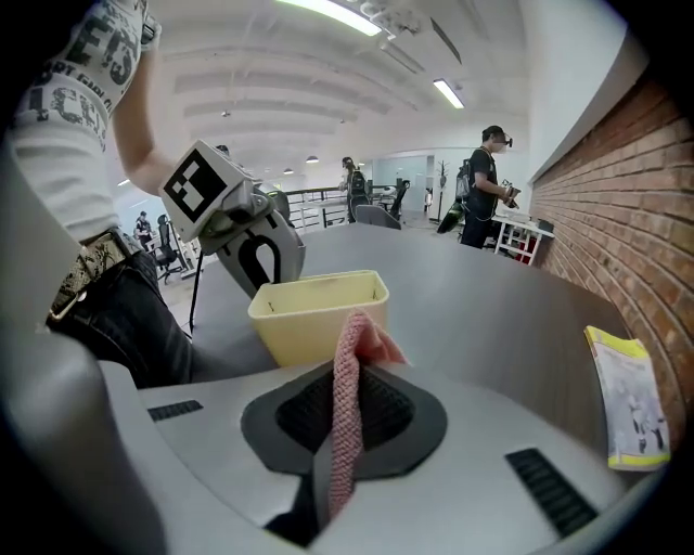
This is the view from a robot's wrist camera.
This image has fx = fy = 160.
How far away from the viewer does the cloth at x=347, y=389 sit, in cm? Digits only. 8.4
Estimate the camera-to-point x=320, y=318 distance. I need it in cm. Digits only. 12.2
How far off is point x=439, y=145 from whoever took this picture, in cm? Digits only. 355.3
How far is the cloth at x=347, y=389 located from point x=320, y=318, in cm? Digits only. 5.6
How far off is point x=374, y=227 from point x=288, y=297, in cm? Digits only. 76.4
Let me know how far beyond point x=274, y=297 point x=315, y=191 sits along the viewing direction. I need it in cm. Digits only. 326.9
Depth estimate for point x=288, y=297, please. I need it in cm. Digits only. 16.5
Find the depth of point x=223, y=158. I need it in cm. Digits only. 10.5
